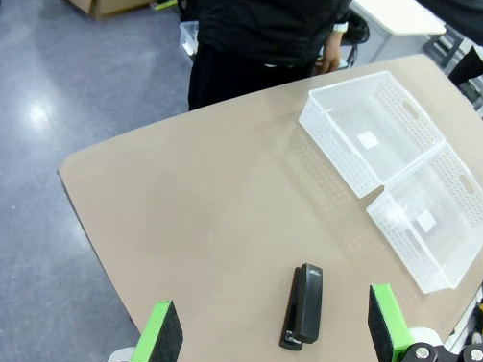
the black desk stapler seen at 302,315 max extent = 12.0 centimeters.
closest to lens, the white paper slip seen at 367,137 or the black desk stapler seen at 302,315 = The black desk stapler.
